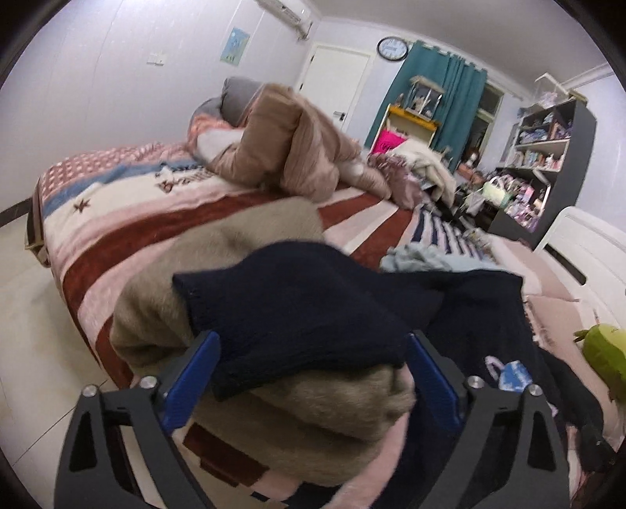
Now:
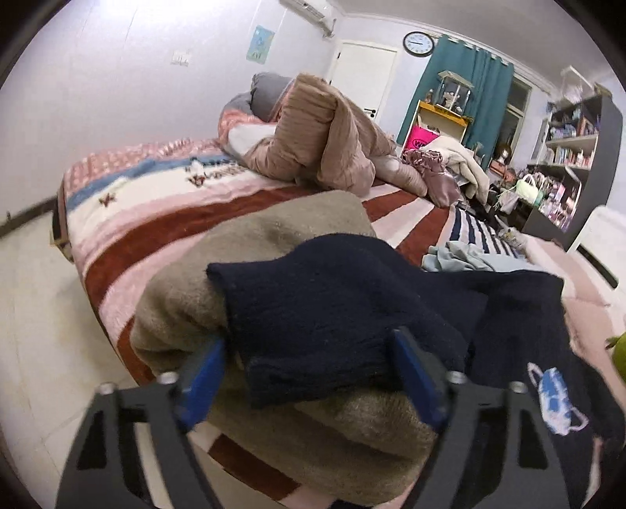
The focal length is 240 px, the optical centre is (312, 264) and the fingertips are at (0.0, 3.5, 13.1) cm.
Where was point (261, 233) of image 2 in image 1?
[221, 241]
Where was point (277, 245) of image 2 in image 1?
[235, 252]
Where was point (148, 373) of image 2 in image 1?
[127, 370]
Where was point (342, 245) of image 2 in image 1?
[292, 251]
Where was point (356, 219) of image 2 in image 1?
[307, 226]
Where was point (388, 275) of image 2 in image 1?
[337, 277]
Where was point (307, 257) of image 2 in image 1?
[259, 264]
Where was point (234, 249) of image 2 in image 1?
[197, 257]
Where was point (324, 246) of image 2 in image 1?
[275, 253]
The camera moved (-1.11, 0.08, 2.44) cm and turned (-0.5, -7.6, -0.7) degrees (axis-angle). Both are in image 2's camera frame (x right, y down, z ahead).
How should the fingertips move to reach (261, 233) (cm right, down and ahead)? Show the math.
In image 1: (221, 241)
Lens distortion: small
Without the rotation = (221, 241) rotated by (0.5, 7.6, 0.7) degrees = (256, 239)
Parallax in y = 239 - 233 = 6 px, too small to triangulate
Estimated depth ≈ 18.1 cm
Right of the camera = (x - centre x) * depth / focal length = (261 - 312) * 18.1 / 240 = -3.8 cm
Down from the camera = (y - centre y) * depth / focal length = (233 - 264) * 18.1 / 240 = -2.3 cm
From the fingertips = (right, down, depth) - fingertips = (-3.8, -2.3, 18.1) - (0.0, 3.5, 13.1) = (-3.8, -5.8, 5.0) cm
Between the fingers? no
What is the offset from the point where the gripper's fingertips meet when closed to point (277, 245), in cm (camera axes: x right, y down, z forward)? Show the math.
In image 1: (235, 252)
Lens distortion: small
Without the rotation = (235, 252) rotated by (0.5, 7.6, 0.7) degrees = (269, 250)
Parallax in x = 269 - 277 = -8 px, too small to triangulate
Estimated depth ≈ 17.7 cm
Right of the camera = (x - centre x) * depth / focal length = (277 - 312) * 17.7 / 240 = -2.6 cm
Down from the camera = (y - centre y) * depth / focal length = (245 - 264) * 17.7 / 240 = -1.4 cm
From the fingertips = (right, down, depth) - fingertips = (-2.6, -1.4, 17.7) - (0.0, 3.5, 13.1) = (-2.6, -4.9, 4.6) cm
Between the fingers? no
